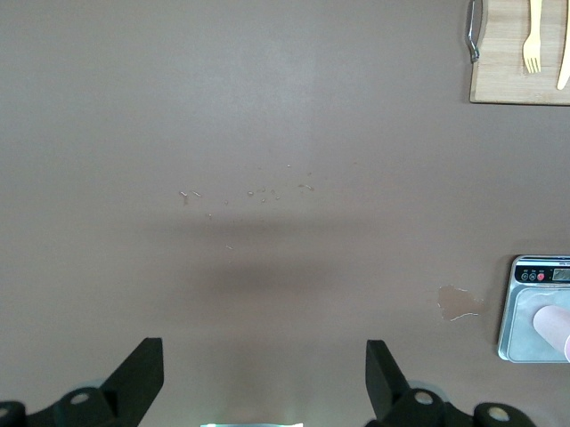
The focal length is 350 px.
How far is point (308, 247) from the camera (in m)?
0.586
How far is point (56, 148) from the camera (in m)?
0.530
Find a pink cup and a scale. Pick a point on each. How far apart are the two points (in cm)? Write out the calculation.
Pink cup: pixel (550, 322), depth ≈ 55.9 cm
Scale: pixel (539, 277), depth ≈ 59.8 cm
Difference in the image plane ≈ 6.7 cm
Depth difference = 59.8 - 55.9 = 3.9 cm
Distance = sqrt(difference in the image plane^2 + depth difference^2) = sqrt(6.7^2 + 3.9^2) = 7.8 cm
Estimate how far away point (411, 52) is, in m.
0.529
